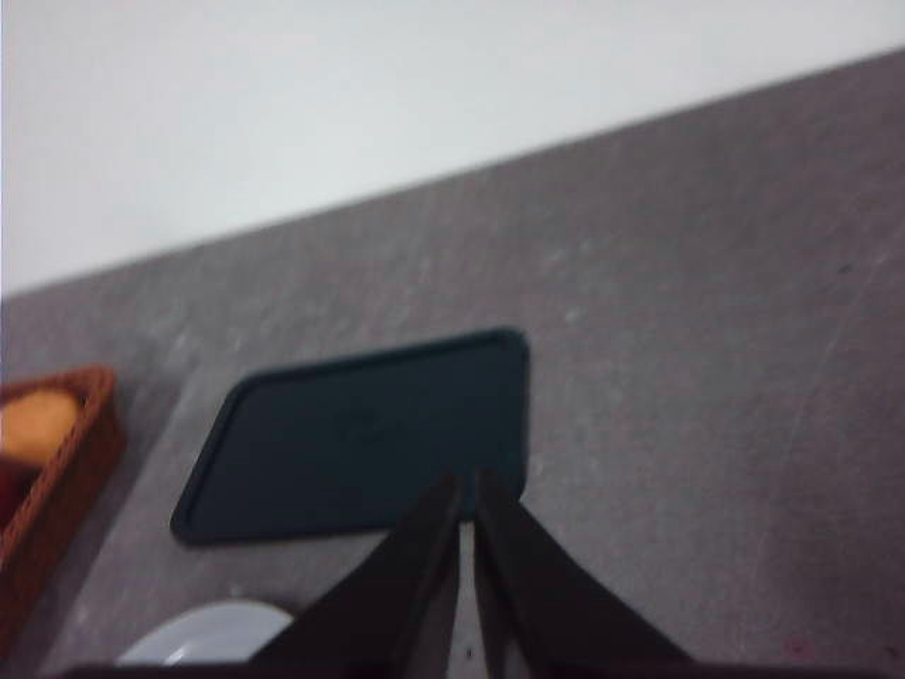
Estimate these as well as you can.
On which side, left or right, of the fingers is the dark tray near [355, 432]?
left

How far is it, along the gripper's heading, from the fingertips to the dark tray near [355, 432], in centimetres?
31.6 centimetres

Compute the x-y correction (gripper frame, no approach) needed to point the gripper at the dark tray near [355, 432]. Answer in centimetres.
left by 8.1 centimetres / down by 16.7 centimetres

